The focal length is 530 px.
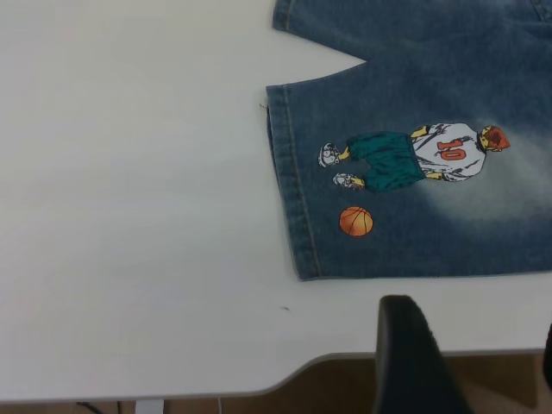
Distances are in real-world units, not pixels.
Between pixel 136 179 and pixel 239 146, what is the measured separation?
8.9 centimetres

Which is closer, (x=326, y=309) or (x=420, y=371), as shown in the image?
(x=420, y=371)

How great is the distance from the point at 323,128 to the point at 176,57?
0.518 ft

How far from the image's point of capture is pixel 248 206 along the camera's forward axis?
1.367 ft

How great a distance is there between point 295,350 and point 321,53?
273 millimetres

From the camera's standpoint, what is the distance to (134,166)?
44.1 cm

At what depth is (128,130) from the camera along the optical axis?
1.501 ft

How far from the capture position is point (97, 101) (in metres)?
0.47

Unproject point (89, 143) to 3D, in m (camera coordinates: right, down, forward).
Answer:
(-0.163, -0.059, 0.453)

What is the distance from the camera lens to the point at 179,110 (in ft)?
1.52

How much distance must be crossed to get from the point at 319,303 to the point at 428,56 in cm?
24.8

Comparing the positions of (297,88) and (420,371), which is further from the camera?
(297,88)

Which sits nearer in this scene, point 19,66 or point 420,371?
point 420,371

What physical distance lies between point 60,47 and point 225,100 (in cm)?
17.2

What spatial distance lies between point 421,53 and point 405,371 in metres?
0.43

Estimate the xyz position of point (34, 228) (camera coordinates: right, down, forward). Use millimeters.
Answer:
(-194, 12, 420)

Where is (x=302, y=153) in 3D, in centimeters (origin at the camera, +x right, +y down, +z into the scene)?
(1.7, -4.9, 43.5)

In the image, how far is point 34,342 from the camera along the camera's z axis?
0.38 metres

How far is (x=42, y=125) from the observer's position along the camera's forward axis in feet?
1.52

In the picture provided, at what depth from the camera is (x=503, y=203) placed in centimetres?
41.1

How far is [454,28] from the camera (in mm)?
485
